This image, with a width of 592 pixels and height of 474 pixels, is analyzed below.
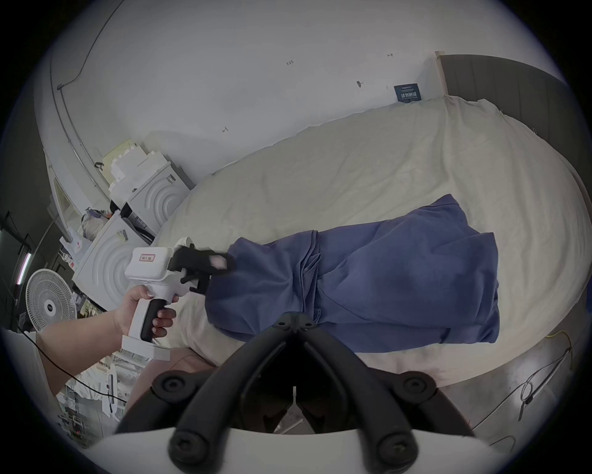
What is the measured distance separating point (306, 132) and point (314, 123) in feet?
0.801

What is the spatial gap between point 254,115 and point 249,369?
1322 millimetres

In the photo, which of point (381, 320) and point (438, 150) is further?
point (438, 150)

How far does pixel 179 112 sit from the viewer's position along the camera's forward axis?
0.958 m

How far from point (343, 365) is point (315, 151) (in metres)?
0.629

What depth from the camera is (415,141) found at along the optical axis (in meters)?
0.363

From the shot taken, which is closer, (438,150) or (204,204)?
(438,150)

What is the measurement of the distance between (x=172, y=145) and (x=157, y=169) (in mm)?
292

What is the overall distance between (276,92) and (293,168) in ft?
2.569

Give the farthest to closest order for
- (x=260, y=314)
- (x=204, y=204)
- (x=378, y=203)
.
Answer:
(x=204, y=204) > (x=378, y=203) > (x=260, y=314)

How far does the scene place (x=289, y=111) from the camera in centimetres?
96.1

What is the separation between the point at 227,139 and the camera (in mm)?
1142

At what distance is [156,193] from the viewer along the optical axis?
1057 millimetres

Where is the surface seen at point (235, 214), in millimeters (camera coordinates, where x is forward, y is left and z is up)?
(508, 184, 70)

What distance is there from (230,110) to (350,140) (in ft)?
3.194

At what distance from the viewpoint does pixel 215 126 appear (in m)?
1.069

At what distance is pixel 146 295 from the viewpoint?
214mm

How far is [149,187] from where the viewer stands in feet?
3.261

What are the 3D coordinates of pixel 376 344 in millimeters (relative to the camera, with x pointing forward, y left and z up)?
(161, -92, -121)

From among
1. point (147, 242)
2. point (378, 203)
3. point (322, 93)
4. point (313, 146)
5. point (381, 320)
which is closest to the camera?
point (381, 320)

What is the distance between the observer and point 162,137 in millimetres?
1115

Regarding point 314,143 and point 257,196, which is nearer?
point 257,196

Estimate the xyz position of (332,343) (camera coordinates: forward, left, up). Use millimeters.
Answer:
(69, -17, -48)
